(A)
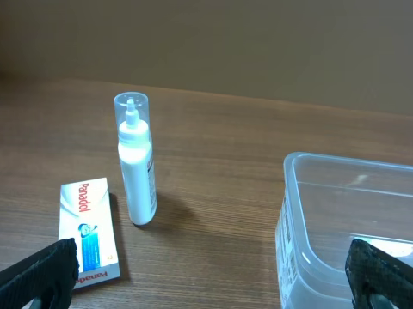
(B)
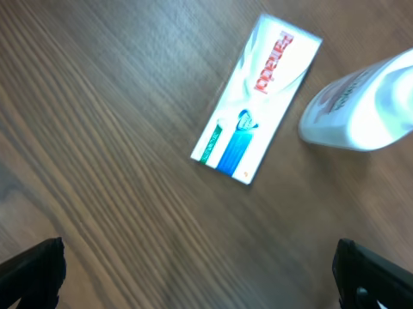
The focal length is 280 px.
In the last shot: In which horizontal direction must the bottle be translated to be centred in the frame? left
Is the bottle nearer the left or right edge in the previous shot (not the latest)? left
